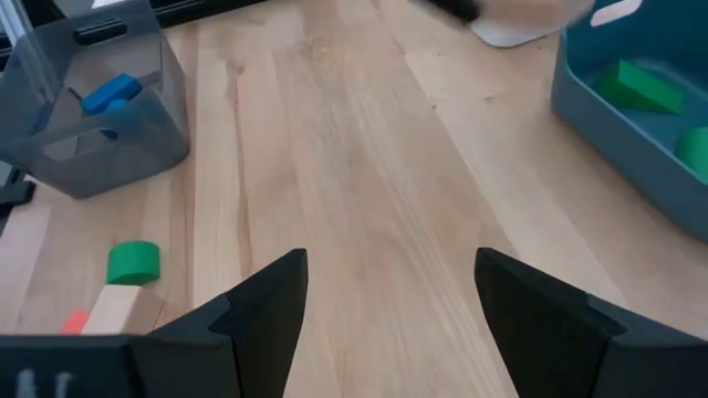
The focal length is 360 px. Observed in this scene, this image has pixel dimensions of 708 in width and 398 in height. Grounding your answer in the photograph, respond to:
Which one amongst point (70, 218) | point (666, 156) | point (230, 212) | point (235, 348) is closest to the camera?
point (235, 348)

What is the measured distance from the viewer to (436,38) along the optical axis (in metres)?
0.399

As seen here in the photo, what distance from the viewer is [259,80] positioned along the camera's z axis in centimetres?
40.5

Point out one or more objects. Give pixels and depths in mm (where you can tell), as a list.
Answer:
- grey bin (94,105)
- green block (134,262): 268 mm

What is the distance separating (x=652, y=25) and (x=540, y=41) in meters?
0.093

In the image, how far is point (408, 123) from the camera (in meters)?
0.333

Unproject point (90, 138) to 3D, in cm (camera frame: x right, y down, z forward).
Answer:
(-21.6, -5.0, 28.8)

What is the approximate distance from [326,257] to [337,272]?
15 millimetres

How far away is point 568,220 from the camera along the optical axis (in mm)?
256

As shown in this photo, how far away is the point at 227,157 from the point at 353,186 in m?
0.131

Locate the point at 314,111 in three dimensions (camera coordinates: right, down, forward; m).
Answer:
(-0.042, -0.090, 0.362)

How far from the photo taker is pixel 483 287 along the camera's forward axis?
0.326ft

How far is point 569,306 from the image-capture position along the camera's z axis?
2.64 inches

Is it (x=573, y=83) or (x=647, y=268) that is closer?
(x=647, y=268)

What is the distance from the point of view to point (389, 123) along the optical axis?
1.103 feet

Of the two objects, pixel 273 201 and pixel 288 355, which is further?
pixel 273 201

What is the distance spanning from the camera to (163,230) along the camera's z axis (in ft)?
1.001

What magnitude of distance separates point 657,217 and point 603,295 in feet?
0.249
